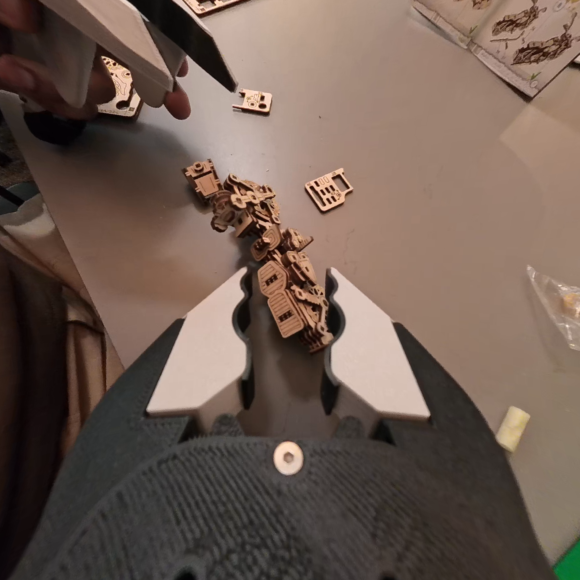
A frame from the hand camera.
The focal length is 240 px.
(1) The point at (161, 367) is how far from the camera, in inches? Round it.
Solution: 3 in
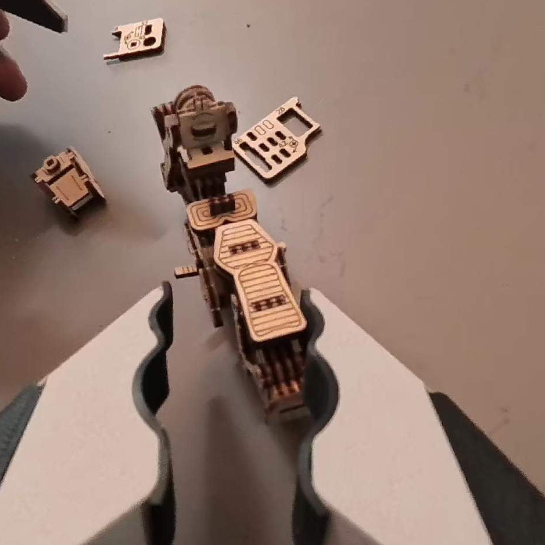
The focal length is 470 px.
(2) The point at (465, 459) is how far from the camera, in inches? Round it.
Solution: 3 in
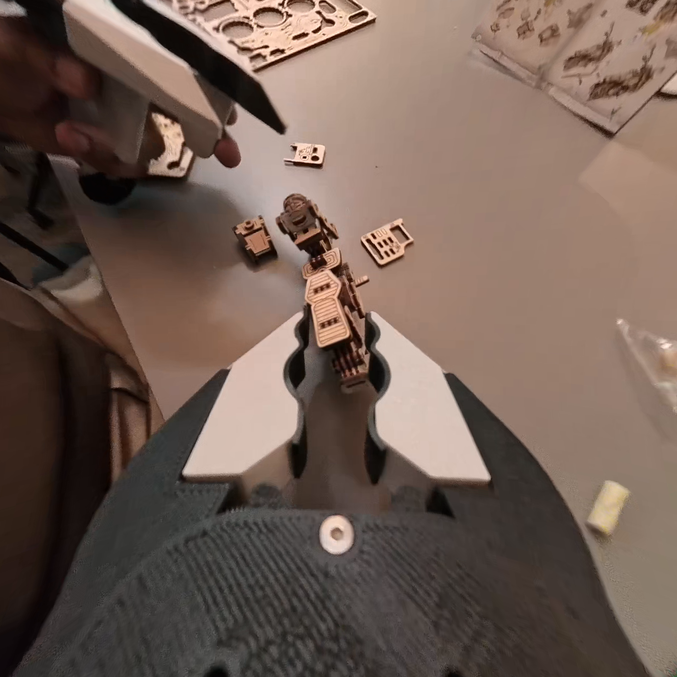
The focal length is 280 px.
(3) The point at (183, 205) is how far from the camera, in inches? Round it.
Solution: 9 in
